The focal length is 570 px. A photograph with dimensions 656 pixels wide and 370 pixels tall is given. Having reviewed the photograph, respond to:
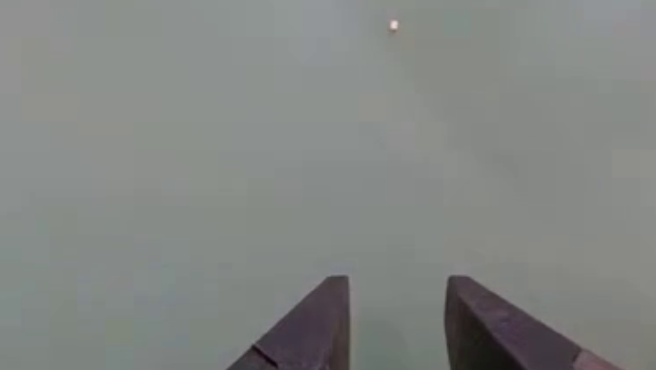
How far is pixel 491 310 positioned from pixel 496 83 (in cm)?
8.7

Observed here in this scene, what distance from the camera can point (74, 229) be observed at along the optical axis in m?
0.15

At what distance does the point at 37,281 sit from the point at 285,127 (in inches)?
2.97

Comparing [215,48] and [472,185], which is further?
[215,48]

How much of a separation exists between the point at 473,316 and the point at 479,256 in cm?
5.3

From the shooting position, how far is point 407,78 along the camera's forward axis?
162 millimetres

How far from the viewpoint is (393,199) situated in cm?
14.6

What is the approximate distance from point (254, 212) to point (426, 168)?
4.6 cm

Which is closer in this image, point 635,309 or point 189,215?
point 635,309

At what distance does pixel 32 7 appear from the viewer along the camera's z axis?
0.641 ft

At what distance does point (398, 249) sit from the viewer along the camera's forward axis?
0.14m

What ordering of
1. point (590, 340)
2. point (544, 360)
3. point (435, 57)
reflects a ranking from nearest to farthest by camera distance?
point (544, 360) → point (590, 340) → point (435, 57)

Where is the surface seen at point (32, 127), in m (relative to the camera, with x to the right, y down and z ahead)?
(-0.086, -0.016, 0.173)

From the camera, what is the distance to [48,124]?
173 mm

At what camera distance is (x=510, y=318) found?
84 mm

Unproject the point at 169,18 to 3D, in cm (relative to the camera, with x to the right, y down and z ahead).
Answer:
(-4.9, -5.1, 18.4)

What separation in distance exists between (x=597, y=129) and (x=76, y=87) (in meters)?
0.15

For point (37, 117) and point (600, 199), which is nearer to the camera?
point (600, 199)

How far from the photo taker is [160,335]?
139 mm

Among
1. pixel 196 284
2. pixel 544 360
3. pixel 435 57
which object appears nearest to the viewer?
pixel 544 360

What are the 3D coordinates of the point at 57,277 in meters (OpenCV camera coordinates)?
(-0.069, 0.024, 0.150)

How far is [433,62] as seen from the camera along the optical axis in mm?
163

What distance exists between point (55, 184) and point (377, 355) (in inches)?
3.95
